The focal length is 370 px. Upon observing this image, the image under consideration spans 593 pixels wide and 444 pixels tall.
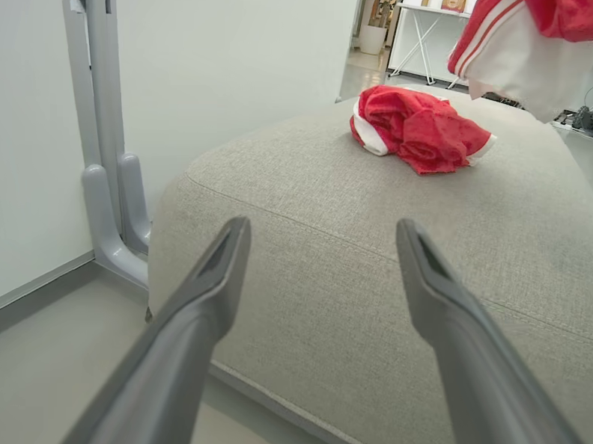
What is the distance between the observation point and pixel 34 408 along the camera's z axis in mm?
495

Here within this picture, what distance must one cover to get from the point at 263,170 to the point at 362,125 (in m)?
0.149

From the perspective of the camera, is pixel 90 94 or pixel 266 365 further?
pixel 90 94

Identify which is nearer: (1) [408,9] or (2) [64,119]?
(2) [64,119]

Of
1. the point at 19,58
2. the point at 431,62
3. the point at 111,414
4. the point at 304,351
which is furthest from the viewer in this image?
the point at 431,62

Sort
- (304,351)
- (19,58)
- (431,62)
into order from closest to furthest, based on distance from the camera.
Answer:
1. (304,351)
2. (19,58)
3. (431,62)

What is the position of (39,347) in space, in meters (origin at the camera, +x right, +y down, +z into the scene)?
(-0.416, 0.203, 0.585)

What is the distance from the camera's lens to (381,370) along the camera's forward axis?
34.1 cm

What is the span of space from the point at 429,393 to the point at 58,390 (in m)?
0.521

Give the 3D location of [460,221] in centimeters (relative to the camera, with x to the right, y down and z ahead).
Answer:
(16.9, -0.1, 36.5)

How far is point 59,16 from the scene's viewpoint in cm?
51.5

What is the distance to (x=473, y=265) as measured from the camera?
1.062 ft

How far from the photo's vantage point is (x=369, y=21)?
428.6 cm

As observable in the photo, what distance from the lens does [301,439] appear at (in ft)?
1.658

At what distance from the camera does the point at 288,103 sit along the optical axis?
44.31 inches

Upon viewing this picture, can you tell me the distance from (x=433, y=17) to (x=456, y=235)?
12.668ft

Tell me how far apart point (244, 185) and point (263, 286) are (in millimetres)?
118

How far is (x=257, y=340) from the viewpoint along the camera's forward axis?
409mm

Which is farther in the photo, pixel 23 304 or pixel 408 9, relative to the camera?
pixel 408 9

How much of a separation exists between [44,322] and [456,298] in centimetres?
74.0

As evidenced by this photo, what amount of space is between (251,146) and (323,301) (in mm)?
243

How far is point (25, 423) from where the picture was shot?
18.68 inches

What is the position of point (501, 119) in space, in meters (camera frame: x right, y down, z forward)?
(0.462, -0.231, 0.799)
